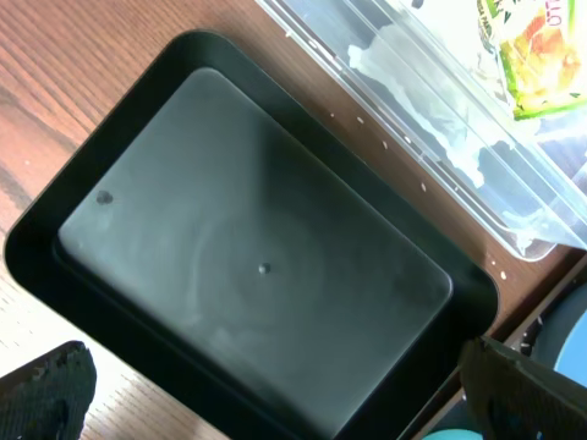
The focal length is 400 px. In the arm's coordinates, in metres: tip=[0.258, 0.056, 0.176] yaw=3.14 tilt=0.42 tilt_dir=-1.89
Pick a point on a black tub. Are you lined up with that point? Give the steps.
Black tub: at (248, 258)
Spot straight below the gripper: (236, 255)
Offset right in the image: about 0.009 m
Offset up in the image: about -0.002 m
Image right, in the arm's axes = (cos(yaw), sin(yaw)) = (cos(3.14), sin(3.14)) = (-1.000, 0.002)
Image up, in the arm's axes = (-sin(yaw), cos(yaw)) = (-0.002, -1.000)
Move = offset right * image right + offset up * image up = 0.009 * (-1.000, 0.002) + (-0.002) * (-0.002, -1.000) = (-0.009, 0.002) m
Target = tip + move = (0.258, 0.056) + (-0.009, 0.002) = (0.249, 0.058) m
Length of the move = sqrt((-0.009)^2 + 0.002^2) = 0.009 m
Lined up (within 0.02 m)? 0.009 < 0.02, so yes
